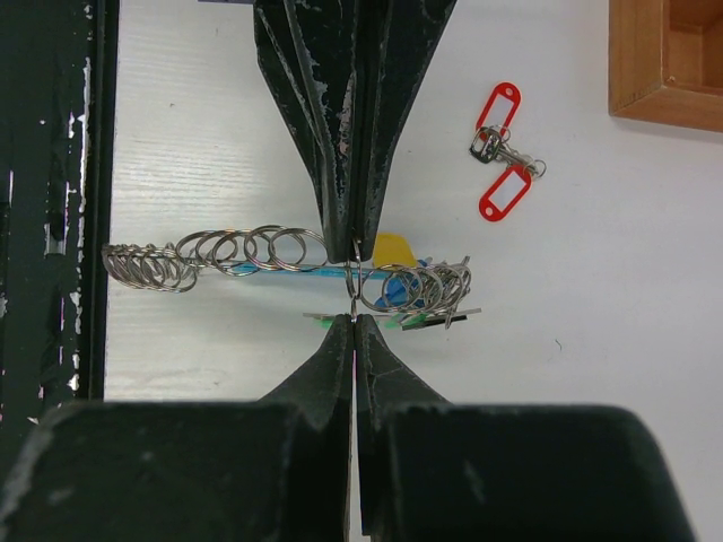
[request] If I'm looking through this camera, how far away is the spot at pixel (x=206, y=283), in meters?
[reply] 0.276m
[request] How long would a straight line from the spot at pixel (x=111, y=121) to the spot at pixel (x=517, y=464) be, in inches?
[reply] 12.2in
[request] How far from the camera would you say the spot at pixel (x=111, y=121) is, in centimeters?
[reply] 27.1cm
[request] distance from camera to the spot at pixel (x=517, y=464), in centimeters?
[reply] 3.1cm
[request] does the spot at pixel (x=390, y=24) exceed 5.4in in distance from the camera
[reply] No
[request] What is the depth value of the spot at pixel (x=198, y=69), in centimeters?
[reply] 28.3cm
